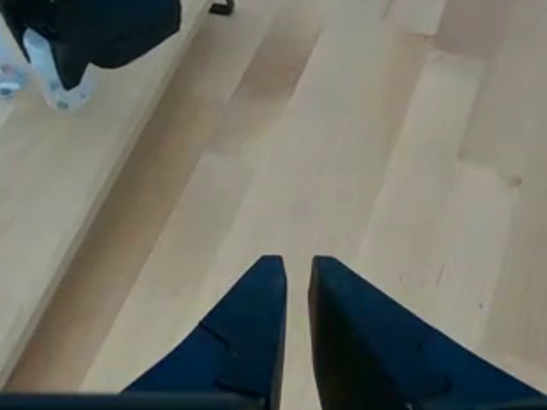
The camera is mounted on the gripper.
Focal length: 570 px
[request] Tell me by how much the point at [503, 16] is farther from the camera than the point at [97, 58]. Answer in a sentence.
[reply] Along the optical axis, the point at [503, 16] is offset behind the point at [97, 58] by 194 mm.
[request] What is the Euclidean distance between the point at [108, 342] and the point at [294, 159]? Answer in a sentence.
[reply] Going straight from the point at [108, 342] to the point at [294, 159] covers 194 mm.
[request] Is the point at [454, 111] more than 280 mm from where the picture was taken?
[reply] yep
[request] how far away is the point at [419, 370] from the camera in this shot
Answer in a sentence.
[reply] The point at [419, 370] appears at a camera distance of 64 mm.
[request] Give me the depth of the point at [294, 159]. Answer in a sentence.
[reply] The camera's distance to the point at [294, 159] comes out to 449 mm.
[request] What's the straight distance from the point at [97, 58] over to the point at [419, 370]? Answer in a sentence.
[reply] A string stretched from the point at [97, 58] to the point at [419, 370] would measure 280 mm.
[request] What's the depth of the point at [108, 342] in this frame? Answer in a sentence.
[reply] The distance from the camera to the point at [108, 342] is 395 mm.
